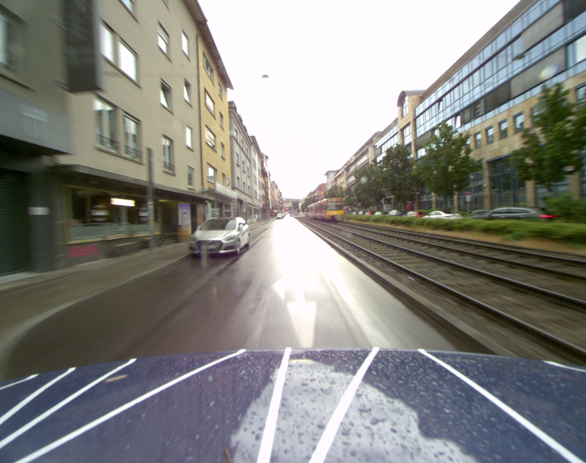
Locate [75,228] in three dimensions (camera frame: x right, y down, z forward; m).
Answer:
(-7.05, -0.11, 8.27)

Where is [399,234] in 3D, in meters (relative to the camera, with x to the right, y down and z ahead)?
(7.26, 0.15, 17.87)

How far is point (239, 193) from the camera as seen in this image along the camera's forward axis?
31.6 metres

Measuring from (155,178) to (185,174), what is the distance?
3.29 meters

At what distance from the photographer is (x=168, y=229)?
14518 millimetres

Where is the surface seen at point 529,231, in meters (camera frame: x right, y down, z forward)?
(8.85, -0.02, 9.90)

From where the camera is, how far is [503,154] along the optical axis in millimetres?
24509

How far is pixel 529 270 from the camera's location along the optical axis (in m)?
7.65

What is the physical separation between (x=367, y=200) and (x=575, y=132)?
4252 centimetres

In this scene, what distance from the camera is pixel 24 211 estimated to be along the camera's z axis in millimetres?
6488

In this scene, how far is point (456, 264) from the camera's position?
8.53 m

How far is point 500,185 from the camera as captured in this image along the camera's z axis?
2545 cm

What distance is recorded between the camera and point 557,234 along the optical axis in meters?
8.78

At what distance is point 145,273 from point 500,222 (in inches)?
558

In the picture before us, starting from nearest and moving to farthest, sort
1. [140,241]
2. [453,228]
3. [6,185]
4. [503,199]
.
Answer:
[6,185] → [140,241] → [453,228] → [503,199]

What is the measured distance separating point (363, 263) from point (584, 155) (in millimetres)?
21656

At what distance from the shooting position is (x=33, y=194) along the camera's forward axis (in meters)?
6.64

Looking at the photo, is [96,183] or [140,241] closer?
[96,183]

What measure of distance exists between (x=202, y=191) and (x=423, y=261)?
1404 centimetres

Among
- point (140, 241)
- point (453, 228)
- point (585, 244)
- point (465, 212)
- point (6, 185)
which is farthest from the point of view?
point (465, 212)

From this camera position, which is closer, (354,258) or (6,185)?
(6,185)

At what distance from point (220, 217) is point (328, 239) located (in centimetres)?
1071

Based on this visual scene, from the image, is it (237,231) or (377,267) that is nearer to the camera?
(377,267)
